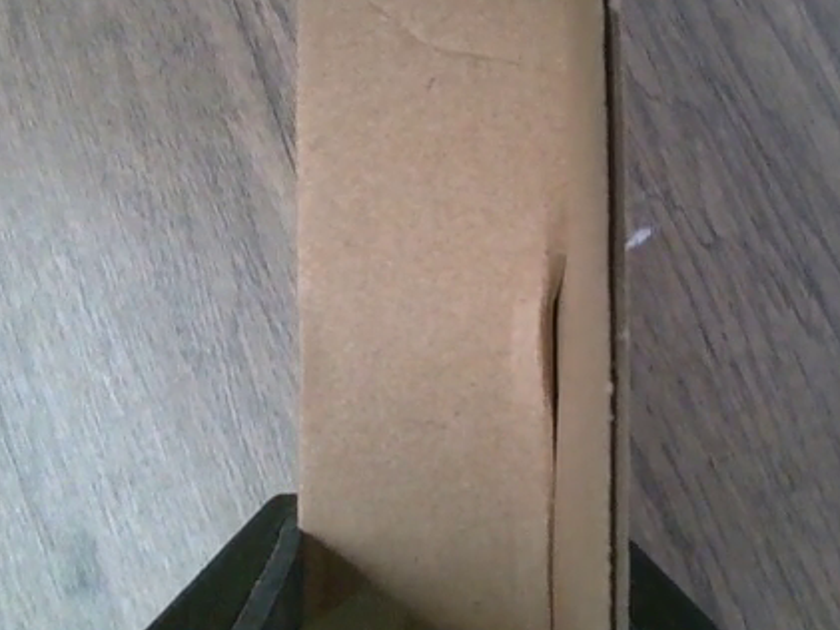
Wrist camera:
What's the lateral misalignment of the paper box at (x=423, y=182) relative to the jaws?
0.1 cm to the left, approximately.
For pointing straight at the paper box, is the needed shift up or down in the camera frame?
Camera frame says up.
